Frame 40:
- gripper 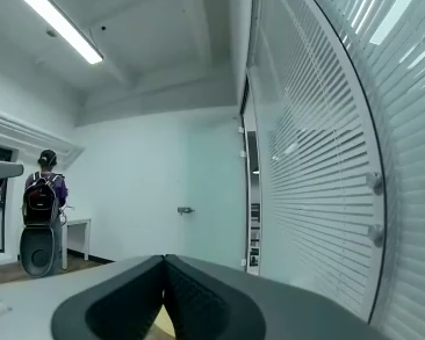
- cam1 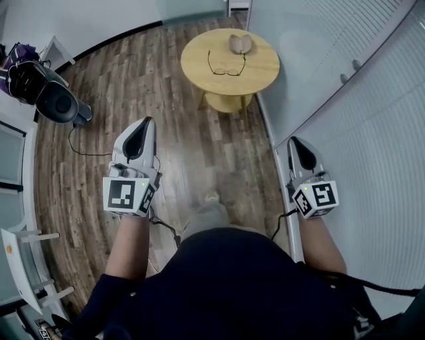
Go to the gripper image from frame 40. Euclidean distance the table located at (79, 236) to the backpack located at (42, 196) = 1.84 m
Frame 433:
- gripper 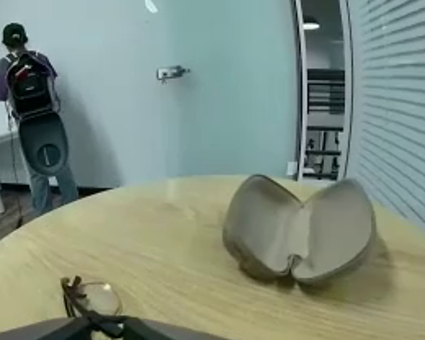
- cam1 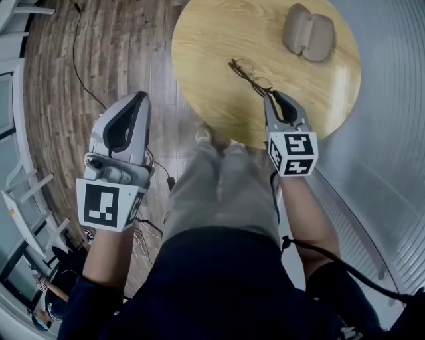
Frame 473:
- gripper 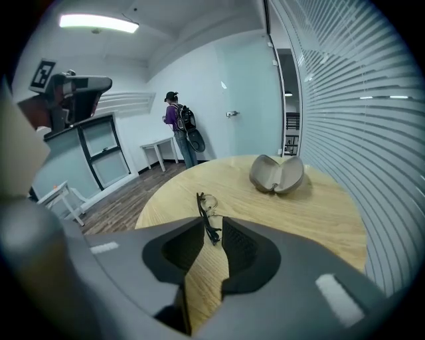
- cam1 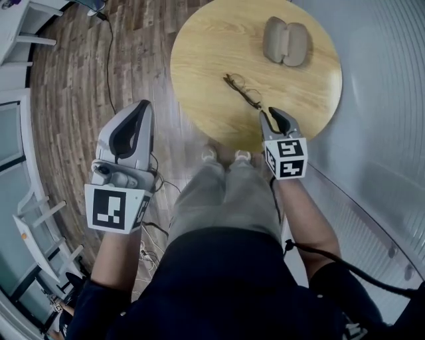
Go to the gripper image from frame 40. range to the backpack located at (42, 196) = 1.03 m
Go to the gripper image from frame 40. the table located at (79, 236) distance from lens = 2.36 m
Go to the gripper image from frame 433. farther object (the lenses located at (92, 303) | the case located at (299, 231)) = the case
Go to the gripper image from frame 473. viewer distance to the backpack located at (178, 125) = 1.56 m
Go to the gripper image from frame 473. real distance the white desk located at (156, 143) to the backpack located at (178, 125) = 0.94 m
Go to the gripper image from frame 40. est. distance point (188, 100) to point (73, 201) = 2.74 m
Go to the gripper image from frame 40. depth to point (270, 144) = 1.20 m
